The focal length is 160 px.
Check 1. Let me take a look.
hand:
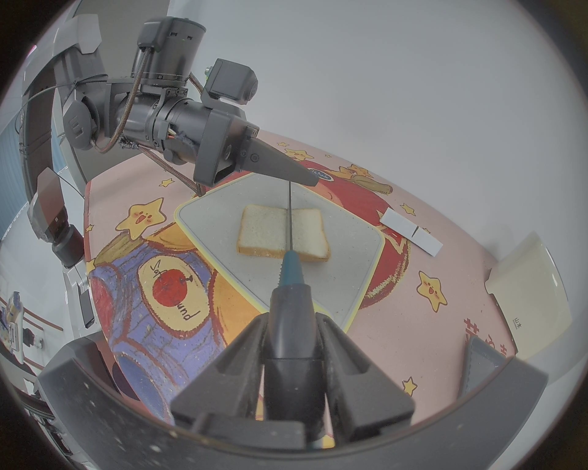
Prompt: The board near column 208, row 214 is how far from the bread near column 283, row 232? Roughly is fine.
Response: The Euclidean distance from the bread near column 283, row 232 to the board near column 208, row 214 measures 4 inches.

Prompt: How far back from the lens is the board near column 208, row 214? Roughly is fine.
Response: The camera sees the board near column 208, row 214 at a depth of 8 inches.

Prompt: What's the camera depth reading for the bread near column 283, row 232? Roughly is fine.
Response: The bread near column 283, row 232 appears at a camera distance of 7 inches.

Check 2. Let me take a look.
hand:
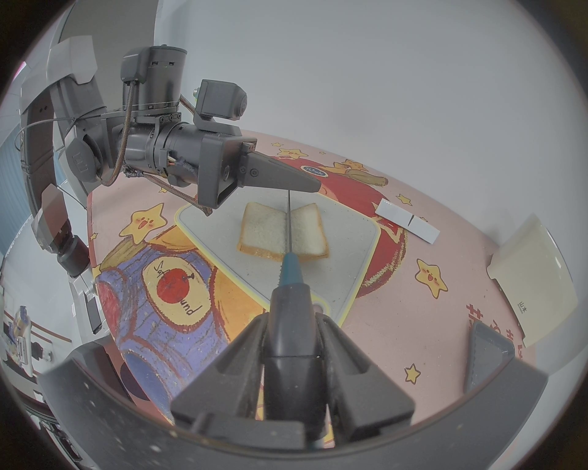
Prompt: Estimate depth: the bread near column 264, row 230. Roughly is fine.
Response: The bread near column 264, row 230 lies at roughly 7 inches from the camera.

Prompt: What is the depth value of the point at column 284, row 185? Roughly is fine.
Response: Measured from the camera, the point at column 284, row 185 is 6 inches away.

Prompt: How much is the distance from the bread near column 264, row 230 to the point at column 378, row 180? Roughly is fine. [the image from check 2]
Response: The distance separating the bread near column 264, row 230 and the point at column 378, row 180 is roughly 13 inches.

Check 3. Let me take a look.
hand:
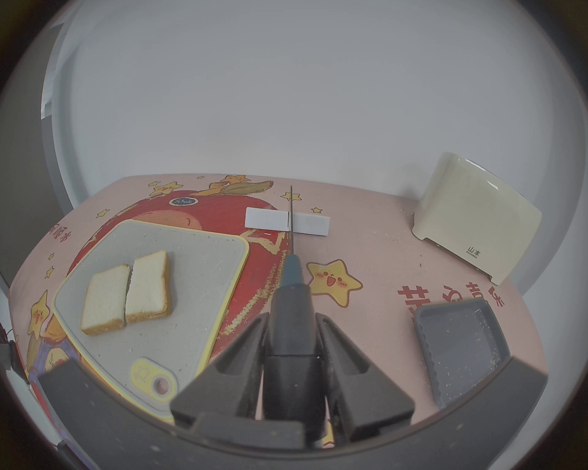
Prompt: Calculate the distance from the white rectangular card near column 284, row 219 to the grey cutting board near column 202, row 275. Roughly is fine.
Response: The distance from the white rectangular card near column 284, row 219 to the grey cutting board near column 202, row 275 is 5 inches.

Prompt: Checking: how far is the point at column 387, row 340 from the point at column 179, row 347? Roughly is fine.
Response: The 3D distance between the point at column 387, row 340 and the point at column 179, row 347 comes to 7 inches.

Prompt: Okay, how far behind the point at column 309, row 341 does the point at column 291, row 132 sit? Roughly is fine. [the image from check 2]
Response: Depth-wise, the point at column 291, row 132 exceeds the point at column 309, row 341 by 16 inches.

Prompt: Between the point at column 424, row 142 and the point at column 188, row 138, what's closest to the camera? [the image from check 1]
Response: Between the point at column 424, row 142 and the point at column 188, row 138, the one closer to the camera is the point at column 188, row 138.

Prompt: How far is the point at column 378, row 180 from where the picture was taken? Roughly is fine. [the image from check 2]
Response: The point at column 378, row 180 sits 14 inches from the camera.

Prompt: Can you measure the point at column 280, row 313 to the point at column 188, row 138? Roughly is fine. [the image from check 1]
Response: The distance of the point at column 280, row 313 from the point at column 188, row 138 is about 5 inches.

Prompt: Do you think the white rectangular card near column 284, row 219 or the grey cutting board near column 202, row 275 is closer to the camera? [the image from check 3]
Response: Between the grey cutting board near column 202, row 275 and the white rectangular card near column 284, row 219, the nearer to the camera turns out to be the grey cutting board.

